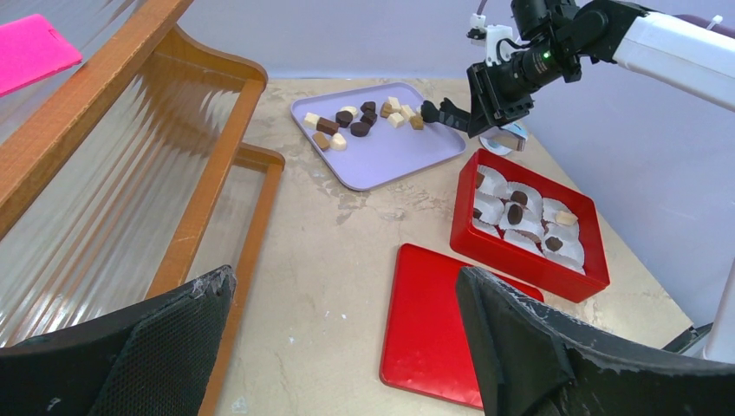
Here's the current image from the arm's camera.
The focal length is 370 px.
Operator: So how far is the point at (314, 343) from the point at (628, 354)? Use mm.
Robot: ~413 mm
Operator: Say whether the point at (628, 354) is located less than 40 mm from the camera that shot this. Return a boolean.
Robot: False
Operator: Need depth of the point at (554, 185) from the camera. Use mm.
Robot: ~701 mm
